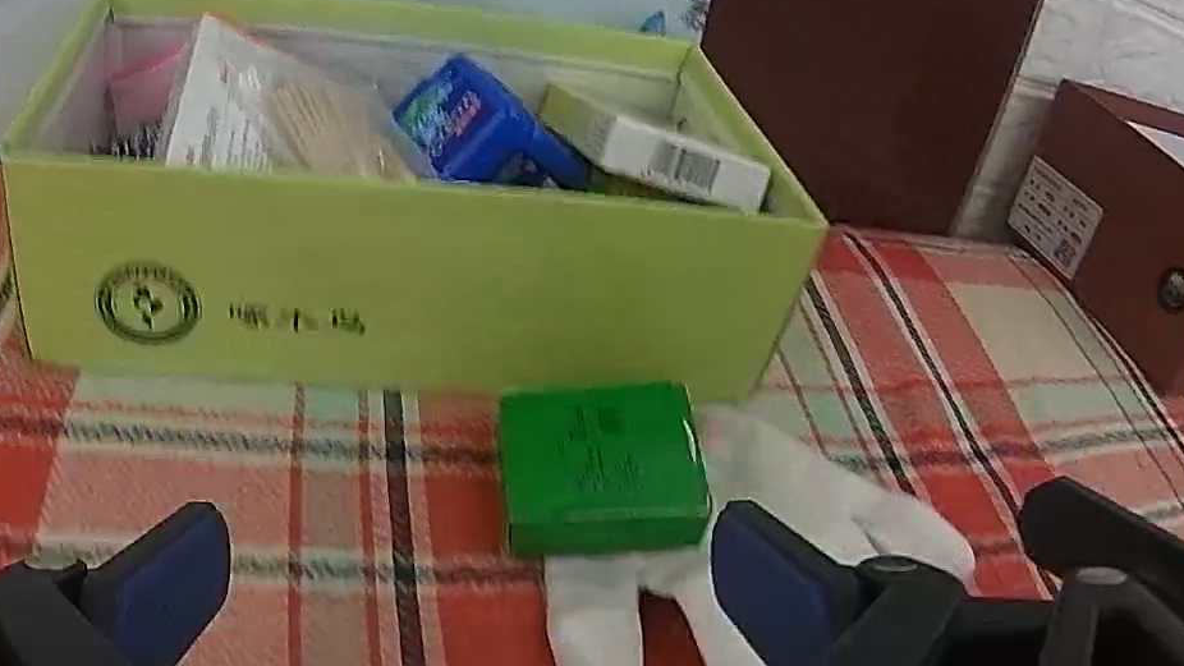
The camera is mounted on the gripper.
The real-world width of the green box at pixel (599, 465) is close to 0.062 m.
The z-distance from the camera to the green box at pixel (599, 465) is 0.289 m.
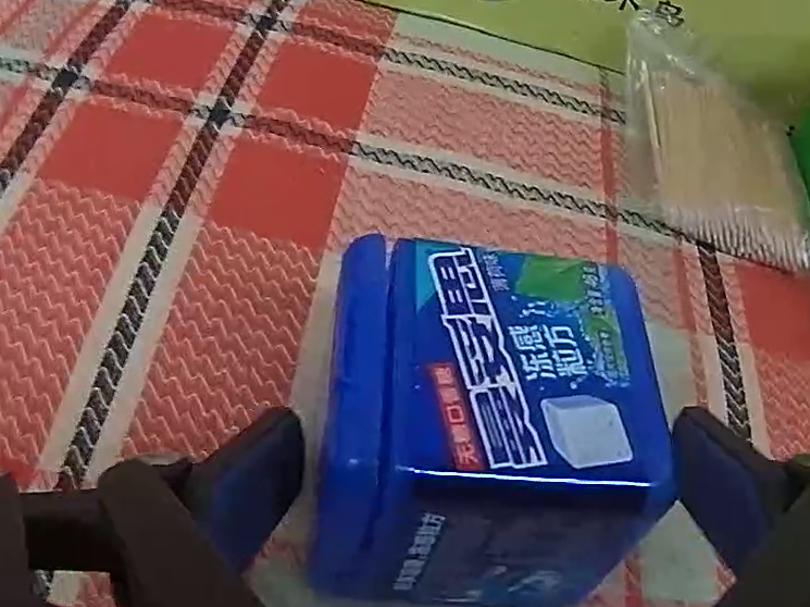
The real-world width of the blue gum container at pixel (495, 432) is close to 0.052 m.
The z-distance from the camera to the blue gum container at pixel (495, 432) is 0.113 m.
